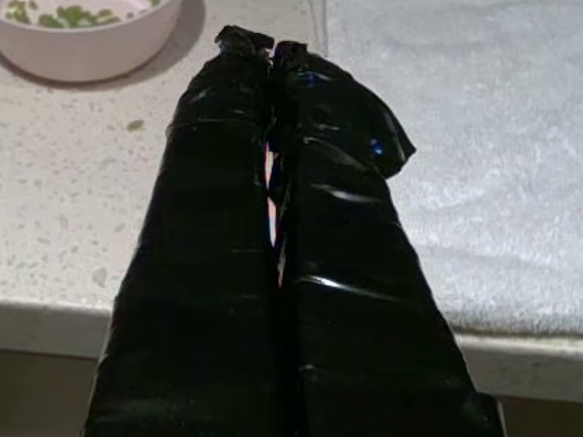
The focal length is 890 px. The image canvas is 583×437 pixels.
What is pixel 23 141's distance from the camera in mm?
410

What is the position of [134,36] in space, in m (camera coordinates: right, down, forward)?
(-0.075, -0.087, 0.413)

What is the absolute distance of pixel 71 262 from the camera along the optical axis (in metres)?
0.37

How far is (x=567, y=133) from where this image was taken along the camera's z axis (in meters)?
0.43

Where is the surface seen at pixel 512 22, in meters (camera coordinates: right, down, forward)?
(0.114, -0.104, 0.479)

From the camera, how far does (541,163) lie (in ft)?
1.38

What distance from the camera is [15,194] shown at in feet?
1.28

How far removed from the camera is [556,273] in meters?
0.38

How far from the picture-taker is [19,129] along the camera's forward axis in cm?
41.5

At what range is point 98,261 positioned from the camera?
14.69 inches

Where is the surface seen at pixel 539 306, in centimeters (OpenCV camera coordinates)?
(9.6, 3.4, 36.9)

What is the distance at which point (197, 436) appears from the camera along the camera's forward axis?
7.5 centimetres
